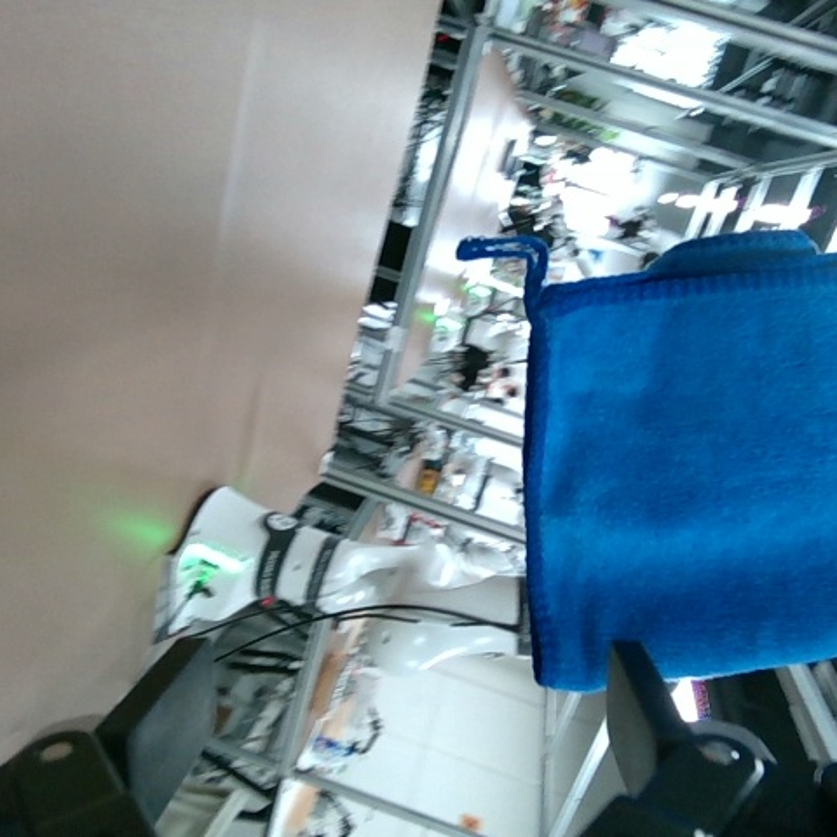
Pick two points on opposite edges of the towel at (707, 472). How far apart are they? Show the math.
Actual size ~ 11.8 cm
Endpoints: (681, 245), (732, 674)
Apparent size = sqrt((732 - 681)**2 + (674 - 245)**2) = 432 px
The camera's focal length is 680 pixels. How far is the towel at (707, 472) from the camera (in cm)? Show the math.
Depth = focal length * actual size / apparent size = 680 * 11.8 / 432 = 18.6 cm
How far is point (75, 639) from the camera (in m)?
0.75
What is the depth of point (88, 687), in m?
0.82
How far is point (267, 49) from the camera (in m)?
0.76
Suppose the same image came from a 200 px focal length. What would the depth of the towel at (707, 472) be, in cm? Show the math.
Depth = focal length * actual size / apparent size = 200 * 11.8 / 432 = 5.5 cm
